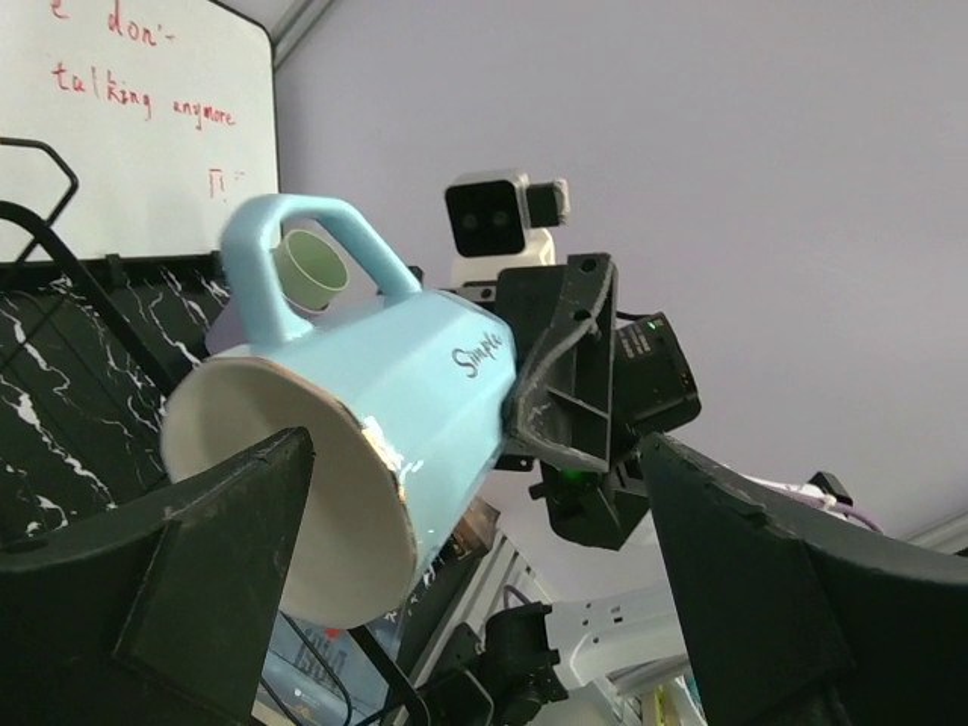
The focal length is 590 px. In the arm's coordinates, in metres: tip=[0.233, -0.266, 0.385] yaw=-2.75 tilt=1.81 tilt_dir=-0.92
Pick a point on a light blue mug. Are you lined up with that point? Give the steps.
Light blue mug: pixel (398, 378)
Where the gripper would land, going straight down: (433, 479)
Error right in the picture ≈ -0.022 m
Error up in the picture ≈ 0.017 m
Picture right, in the arm's axes = (cos(yaw), sin(yaw)) = (cos(-2.75), sin(-2.75)) = (-0.924, -0.382)
Picture up, in the arm's axes = (-sin(yaw), cos(yaw)) = (0.382, -0.924)
Move = error right × picture right + error up × picture up = -0.022 × (-0.924, -0.382) + 0.017 × (0.382, -0.924) = (0.027, -0.007) m
New position = tip + move = (0.233, -0.266) + (0.027, -0.007) = (0.260, -0.273) m
Distance to move = √(0.027² + (-0.007)²) = 0.028 m
Lined up (within 0.02 m)? 0.028 ≥ 0.02, so no
